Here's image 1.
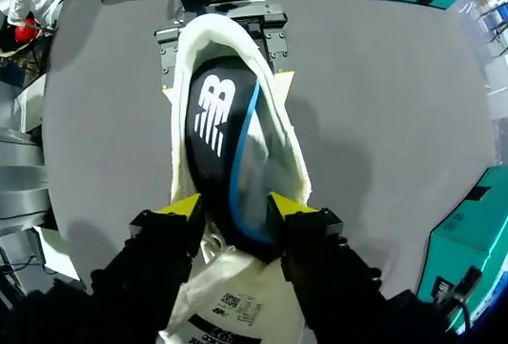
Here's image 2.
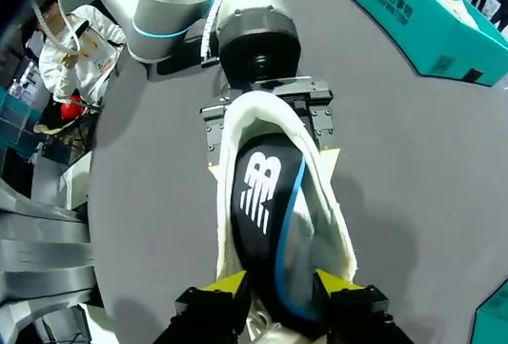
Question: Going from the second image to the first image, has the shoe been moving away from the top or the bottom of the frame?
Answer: the bottom

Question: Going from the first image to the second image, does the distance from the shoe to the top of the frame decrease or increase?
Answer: increase

